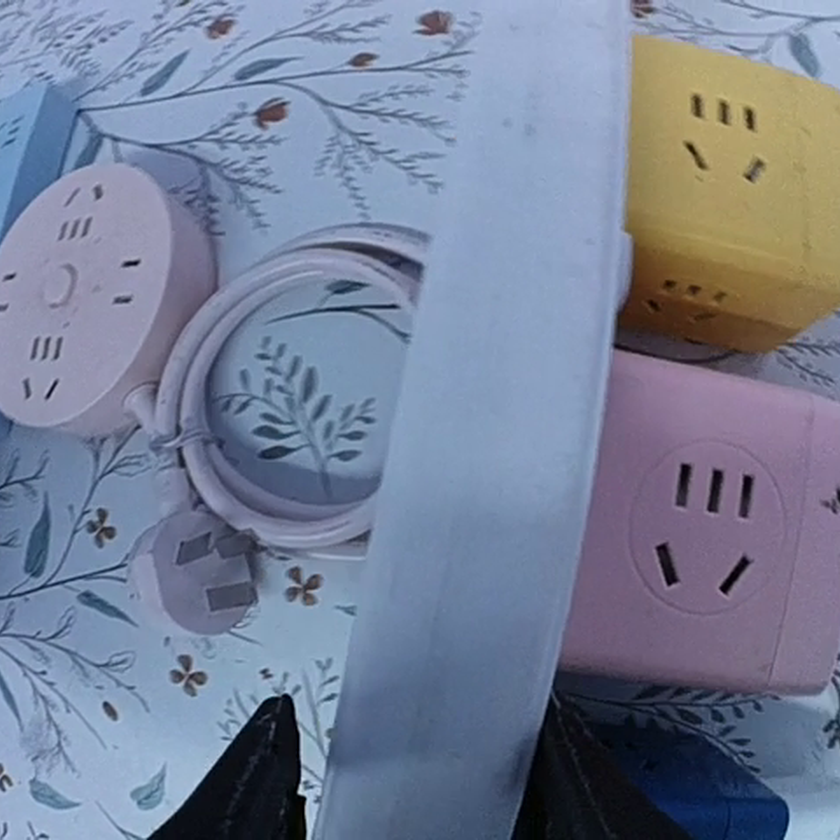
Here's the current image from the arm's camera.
Horizontal direction the pink cube at (716, 517) must be moved in the image to align with the gripper: left.
From the camera's view, relative to the pink cube at (716, 517), the white power strip is on the left.
Best lateral move for the gripper to line up with the yellow cube at (742, 184): right.
